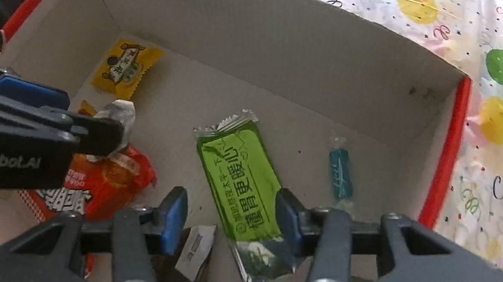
Set the gripper width for the yellow pack @ (128, 62): how wide is it?
(a) 4.8 cm (b) 7.5 cm
Answer: (a) 4.8 cm
Give me the range from the camera to the yellow pack @ (128, 62).
(a) 60.2 cm (b) 16.3 cm (c) 39.0 cm (d) 25.2 cm
Answer: (d) 25.2 cm
